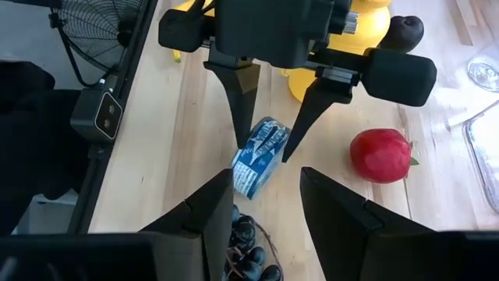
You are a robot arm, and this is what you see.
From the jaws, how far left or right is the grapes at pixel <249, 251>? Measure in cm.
Left: 1.0 cm
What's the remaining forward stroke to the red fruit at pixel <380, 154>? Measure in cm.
Around 15.1 cm
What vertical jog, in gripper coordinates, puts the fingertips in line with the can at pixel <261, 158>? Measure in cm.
Down: 4.2 cm
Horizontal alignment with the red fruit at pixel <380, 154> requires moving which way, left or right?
Right
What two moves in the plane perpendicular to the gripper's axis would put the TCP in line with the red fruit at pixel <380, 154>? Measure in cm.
Right: 13.0 cm, down: 5.5 cm
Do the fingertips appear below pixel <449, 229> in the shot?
No
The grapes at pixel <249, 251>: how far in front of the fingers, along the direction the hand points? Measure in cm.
Around 9.9 cm
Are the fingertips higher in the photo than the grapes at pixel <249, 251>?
Yes
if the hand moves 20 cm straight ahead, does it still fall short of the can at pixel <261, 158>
No
